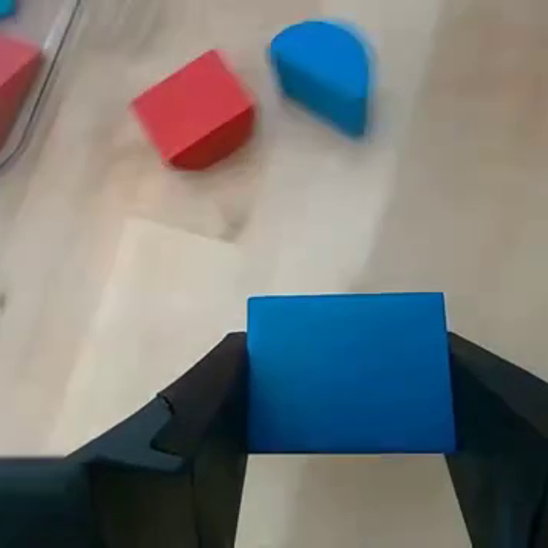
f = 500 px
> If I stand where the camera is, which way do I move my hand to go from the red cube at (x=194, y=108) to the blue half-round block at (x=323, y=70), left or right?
right
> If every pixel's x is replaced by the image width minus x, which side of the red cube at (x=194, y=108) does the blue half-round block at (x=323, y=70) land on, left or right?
left
